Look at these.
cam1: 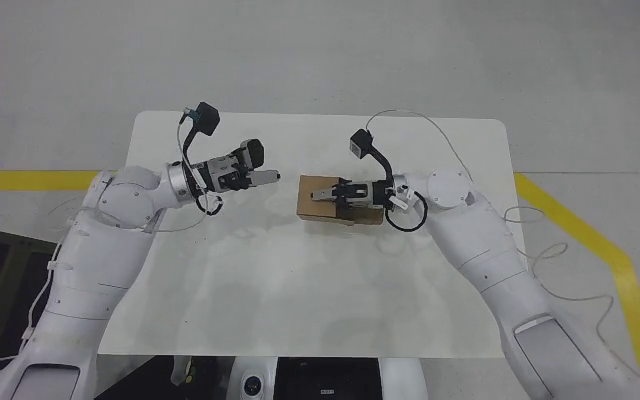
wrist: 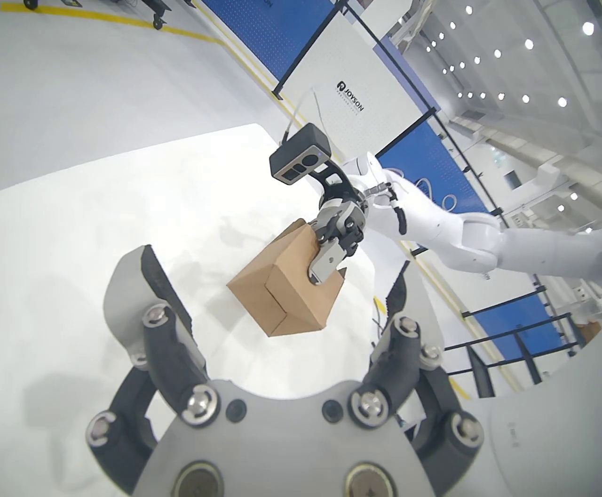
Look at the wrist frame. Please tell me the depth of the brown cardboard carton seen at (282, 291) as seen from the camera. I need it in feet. 0.7 ft
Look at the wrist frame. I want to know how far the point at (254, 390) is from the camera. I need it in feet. 0.9 ft
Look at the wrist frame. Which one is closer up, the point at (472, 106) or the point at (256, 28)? the point at (256, 28)
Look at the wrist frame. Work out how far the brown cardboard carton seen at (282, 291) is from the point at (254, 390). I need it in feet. 0.6 ft
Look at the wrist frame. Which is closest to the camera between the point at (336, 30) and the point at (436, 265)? the point at (336, 30)
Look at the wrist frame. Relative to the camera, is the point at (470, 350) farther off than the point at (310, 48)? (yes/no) no
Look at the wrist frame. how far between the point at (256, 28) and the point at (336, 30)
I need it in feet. 3.2 ft
